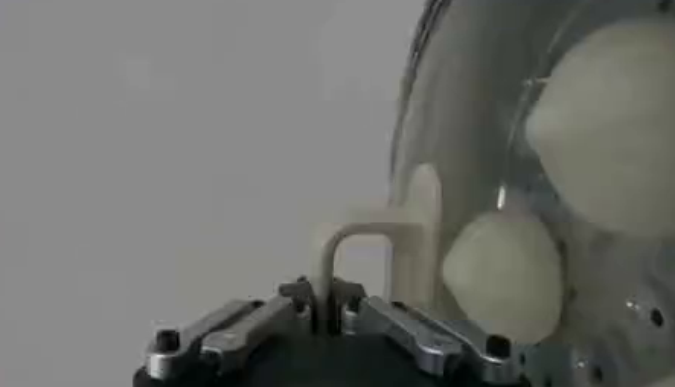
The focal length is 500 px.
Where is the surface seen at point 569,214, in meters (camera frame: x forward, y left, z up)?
(0.264, -0.116, -0.010)

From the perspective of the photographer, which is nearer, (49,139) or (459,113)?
(459,113)

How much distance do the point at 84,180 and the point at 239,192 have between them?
14.8cm

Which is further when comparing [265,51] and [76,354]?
[76,354]

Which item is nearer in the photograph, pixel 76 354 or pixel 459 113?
pixel 459 113

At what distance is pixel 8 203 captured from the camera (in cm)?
45.2

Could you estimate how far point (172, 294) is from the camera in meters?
0.505

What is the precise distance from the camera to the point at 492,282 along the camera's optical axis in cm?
27.7

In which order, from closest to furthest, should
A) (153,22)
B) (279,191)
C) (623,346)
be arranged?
1. (623,346)
2. (153,22)
3. (279,191)

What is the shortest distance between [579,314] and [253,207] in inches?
12.29

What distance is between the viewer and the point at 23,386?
1.652 feet

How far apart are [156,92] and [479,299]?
1.081 ft

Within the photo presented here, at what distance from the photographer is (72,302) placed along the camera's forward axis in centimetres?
48.9

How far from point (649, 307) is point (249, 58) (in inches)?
14.07

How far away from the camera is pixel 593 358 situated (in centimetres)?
25.2

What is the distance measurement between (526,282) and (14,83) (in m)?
0.442

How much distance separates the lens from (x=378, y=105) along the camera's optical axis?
19.15 inches

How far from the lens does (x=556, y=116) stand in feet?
0.606

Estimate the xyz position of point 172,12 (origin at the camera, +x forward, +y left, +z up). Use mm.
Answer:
(430, 148, 162)

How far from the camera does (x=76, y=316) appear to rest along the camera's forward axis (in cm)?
49.4

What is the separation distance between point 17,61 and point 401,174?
361 mm

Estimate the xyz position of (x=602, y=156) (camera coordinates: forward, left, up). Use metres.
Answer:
(0.176, -0.089, 0.013)

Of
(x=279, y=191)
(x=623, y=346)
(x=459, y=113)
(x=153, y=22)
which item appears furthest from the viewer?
(x=279, y=191)
